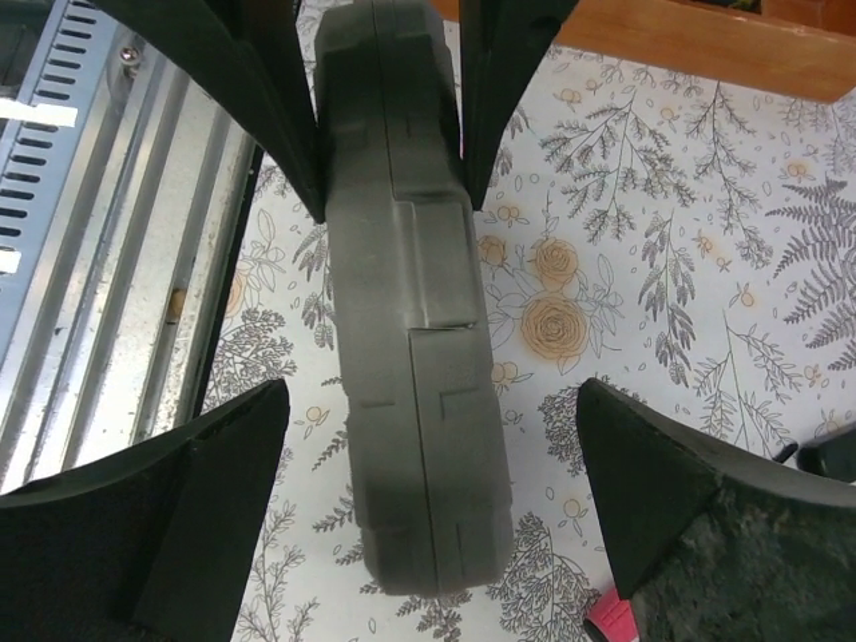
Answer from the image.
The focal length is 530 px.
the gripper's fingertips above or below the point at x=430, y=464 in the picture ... above
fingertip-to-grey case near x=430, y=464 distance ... 0.021m
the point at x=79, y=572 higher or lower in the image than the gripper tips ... lower
